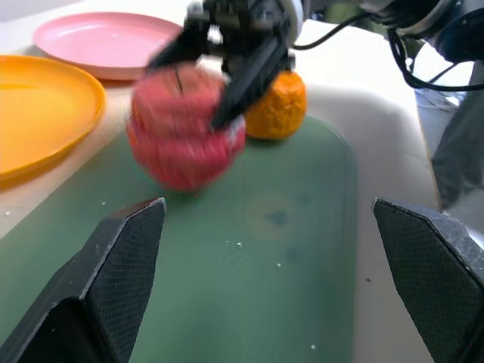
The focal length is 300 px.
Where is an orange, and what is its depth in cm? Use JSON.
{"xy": [274, 117], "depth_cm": 25.5}
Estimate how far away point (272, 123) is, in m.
0.258
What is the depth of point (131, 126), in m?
0.185
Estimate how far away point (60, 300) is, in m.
0.055
